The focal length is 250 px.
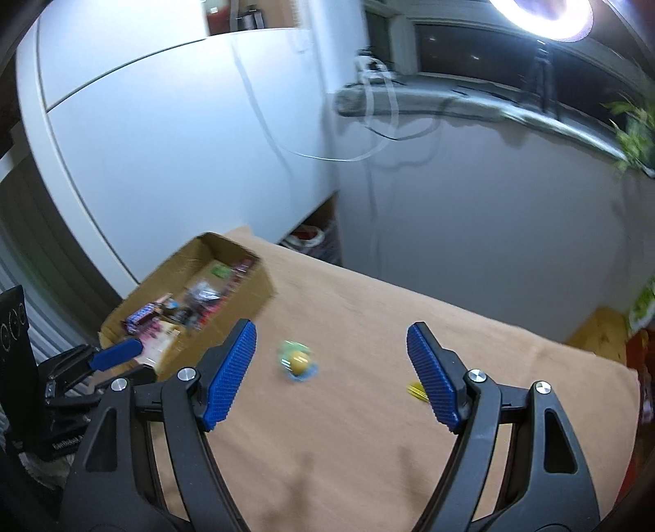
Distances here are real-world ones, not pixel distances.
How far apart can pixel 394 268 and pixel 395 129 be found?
47.9cm

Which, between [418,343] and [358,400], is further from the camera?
[358,400]

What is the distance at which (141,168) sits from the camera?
298mm

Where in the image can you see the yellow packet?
[416, 390]

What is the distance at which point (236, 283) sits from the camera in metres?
0.312

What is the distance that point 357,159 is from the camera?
2.223 feet

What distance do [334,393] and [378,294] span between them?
14.0 cm

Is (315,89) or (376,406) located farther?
(315,89)

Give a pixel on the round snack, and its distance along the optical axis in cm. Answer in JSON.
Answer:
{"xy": [298, 363], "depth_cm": 25.3}

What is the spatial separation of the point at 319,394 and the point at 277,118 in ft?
1.758

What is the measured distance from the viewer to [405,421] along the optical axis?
0.663 ft

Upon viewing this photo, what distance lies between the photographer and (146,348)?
24.7 centimetres

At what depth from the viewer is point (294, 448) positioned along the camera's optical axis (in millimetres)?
196

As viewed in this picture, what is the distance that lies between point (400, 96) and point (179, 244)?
0.571 meters

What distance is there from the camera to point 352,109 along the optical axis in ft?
1.849

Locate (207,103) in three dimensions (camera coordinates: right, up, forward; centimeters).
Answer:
(-21.8, 28.0, 35.0)

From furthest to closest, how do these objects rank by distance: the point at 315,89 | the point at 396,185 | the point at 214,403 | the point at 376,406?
the point at 396,185, the point at 315,89, the point at 376,406, the point at 214,403

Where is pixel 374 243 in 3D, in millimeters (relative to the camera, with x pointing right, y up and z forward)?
(154, 56, 848)

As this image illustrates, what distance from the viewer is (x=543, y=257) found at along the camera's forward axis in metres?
0.491
